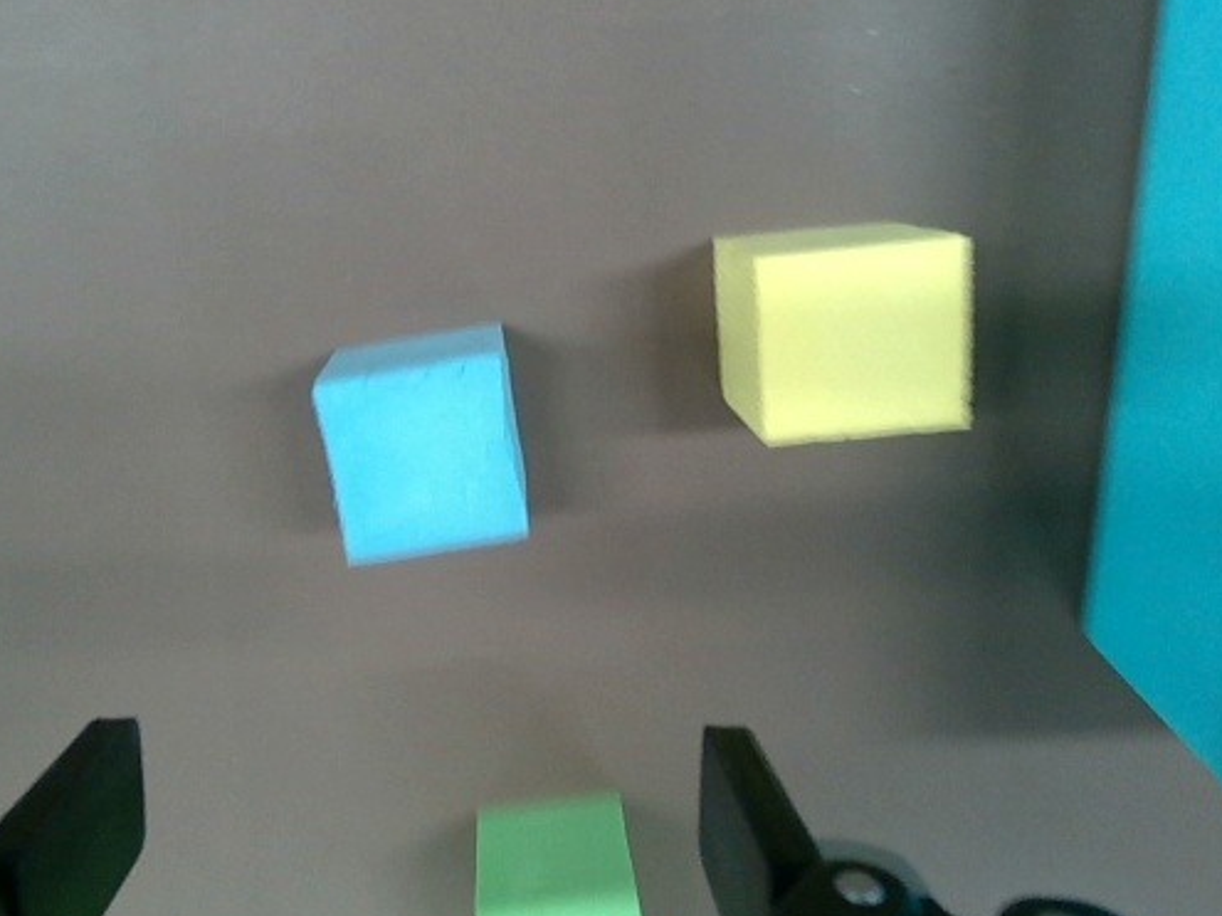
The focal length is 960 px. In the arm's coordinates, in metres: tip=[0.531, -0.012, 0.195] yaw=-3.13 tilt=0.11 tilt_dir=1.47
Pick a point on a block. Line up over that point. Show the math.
Block: pixel (418, 420)
Where the gripper would land: (459, 483)
Error right in the picture ≈ -0.013 m
Error up in the picture ≈ 0.020 m
Picture right, in the arm's axes = (cos(yaw), sin(yaw)) = (cos(-3.13), sin(-3.13)) = (-1.000, -0.012)
Picture up, in the arm's axes = (-sin(yaw), cos(yaw)) = (0.012, -1.000)
Move = error right × picture right + error up × picture up = -0.013 × (-1.000, -0.012) + 0.020 × (0.012, -1.000) = (0.013, -0.020) m
Goal = tip + move = (0.531, -0.012) + (0.013, -0.020) = (0.544, -0.032) m
Distance to move = √(0.013² + (-0.020)²) = 0.024 m
Lined up already (within 0.02 m)? 0.024 ≥ 0.02, so no
